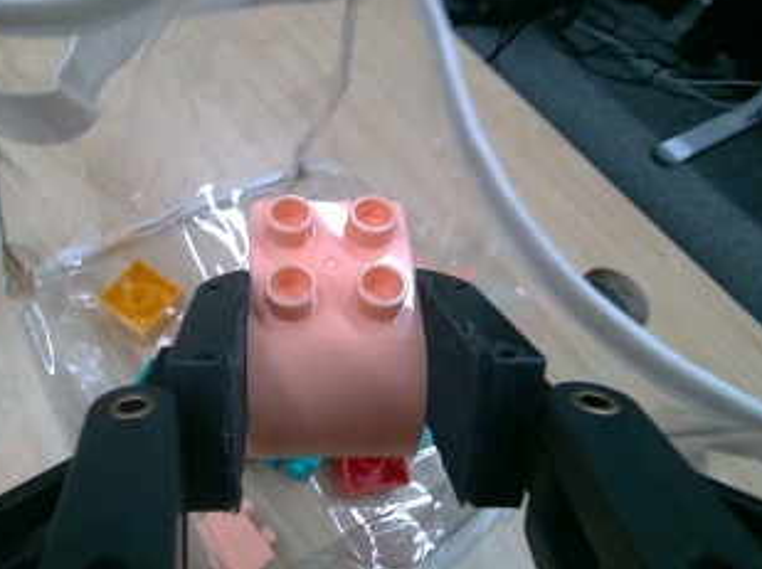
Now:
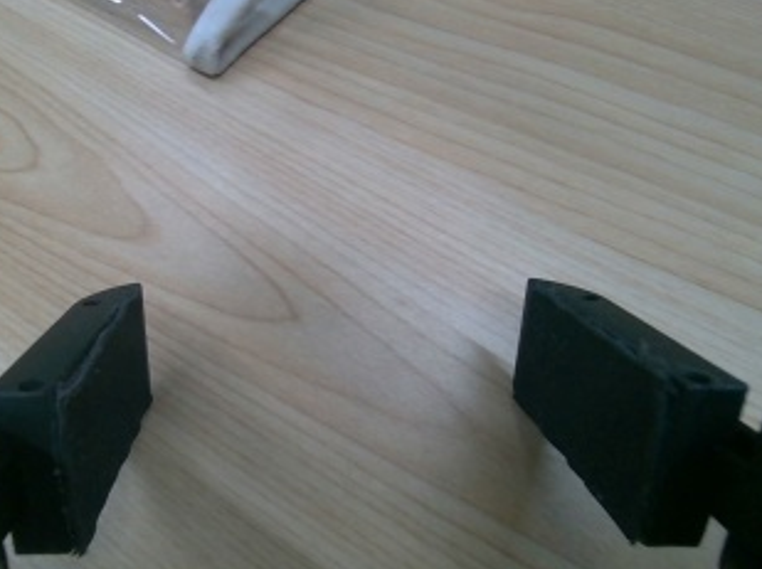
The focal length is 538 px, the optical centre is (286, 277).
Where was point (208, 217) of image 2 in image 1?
out of view
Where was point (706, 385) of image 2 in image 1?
on the gripper
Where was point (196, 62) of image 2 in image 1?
out of view
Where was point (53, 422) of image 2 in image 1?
on the gripper
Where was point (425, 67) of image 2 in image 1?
out of view
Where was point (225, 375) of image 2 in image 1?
out of view
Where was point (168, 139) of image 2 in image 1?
out of view
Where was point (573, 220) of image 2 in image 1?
out of view
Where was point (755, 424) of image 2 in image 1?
on the gripper
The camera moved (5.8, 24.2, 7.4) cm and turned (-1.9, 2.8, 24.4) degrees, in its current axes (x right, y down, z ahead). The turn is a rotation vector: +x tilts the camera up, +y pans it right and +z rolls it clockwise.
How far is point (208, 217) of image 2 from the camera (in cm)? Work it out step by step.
In image 1: out of view, so can't triangulate
Estimated depth ≈ 12.4 cm
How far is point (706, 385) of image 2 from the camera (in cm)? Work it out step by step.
In image 1: it moves with the camera, so can't triangulate
Estimated depth ≈ 6.0 cm
